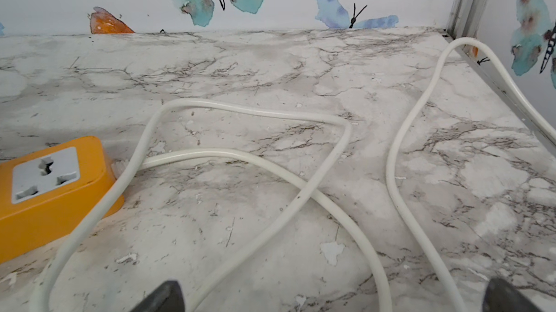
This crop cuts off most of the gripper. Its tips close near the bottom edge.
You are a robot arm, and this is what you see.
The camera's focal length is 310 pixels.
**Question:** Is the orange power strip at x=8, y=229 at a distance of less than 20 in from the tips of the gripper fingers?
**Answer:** yes

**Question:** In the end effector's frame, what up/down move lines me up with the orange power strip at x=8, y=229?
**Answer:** down by 1.7 in

